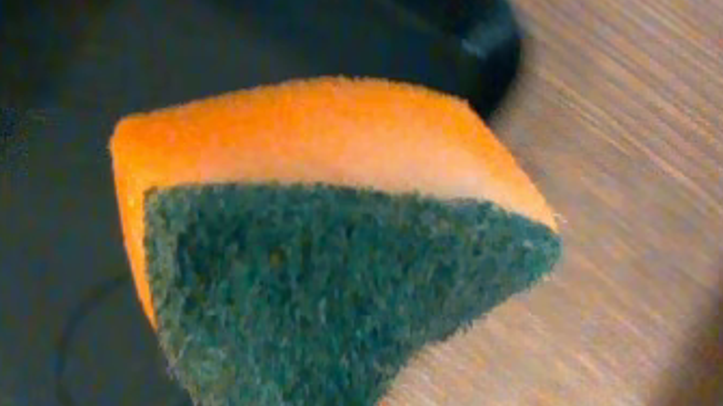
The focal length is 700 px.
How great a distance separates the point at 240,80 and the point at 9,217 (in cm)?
9.7

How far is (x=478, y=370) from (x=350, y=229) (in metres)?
0.214

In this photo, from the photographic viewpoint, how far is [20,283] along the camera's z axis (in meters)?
0.244

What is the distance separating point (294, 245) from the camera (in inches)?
2.47

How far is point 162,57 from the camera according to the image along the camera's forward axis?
10.05 inches

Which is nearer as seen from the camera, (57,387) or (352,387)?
(352,387)

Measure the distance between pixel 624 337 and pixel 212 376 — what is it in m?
0.235

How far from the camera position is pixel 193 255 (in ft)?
0.203

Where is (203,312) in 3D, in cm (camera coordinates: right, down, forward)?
(-1.5, 1.0, 6.4)

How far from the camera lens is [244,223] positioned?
6.1cm

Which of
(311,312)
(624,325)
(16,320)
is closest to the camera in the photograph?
(311,312)

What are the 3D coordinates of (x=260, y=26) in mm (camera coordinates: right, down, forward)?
(-39, -67, 260)

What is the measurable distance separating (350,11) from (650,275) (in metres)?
0.151

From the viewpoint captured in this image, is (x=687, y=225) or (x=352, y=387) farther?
(x=687, y=225)

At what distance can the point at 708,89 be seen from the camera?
0.930 feet

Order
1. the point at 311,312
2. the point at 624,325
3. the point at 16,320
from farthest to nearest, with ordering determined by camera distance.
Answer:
1. the point at 624,325
2. the point at 16,320
3. the point at 311,312

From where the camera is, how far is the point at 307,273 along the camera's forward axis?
0.210ft

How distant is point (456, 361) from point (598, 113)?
0.360 ft

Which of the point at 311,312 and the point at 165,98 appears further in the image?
the point at 165,98

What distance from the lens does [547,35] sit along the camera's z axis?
27.8cm

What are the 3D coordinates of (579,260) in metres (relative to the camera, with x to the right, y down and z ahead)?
(0.081, 0.021, 0.272)

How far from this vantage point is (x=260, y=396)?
0.221 ft

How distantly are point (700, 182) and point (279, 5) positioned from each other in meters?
0.176
